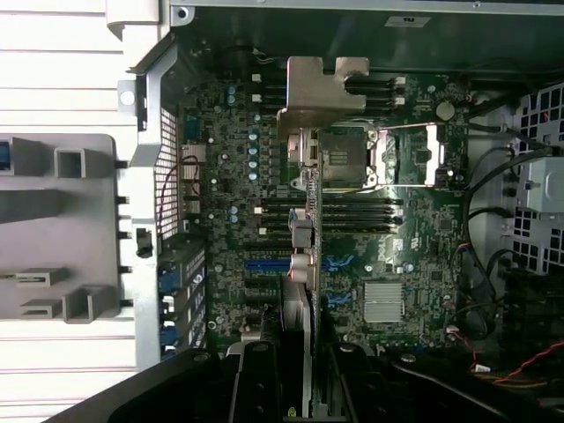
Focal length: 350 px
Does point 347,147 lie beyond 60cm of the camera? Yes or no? No.
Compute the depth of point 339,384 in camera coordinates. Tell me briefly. Somewhere near 8.8cm.
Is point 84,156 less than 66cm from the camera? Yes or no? Yes.
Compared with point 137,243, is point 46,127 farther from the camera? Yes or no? Yes.
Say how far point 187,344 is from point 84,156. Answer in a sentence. I get 20.8cm.
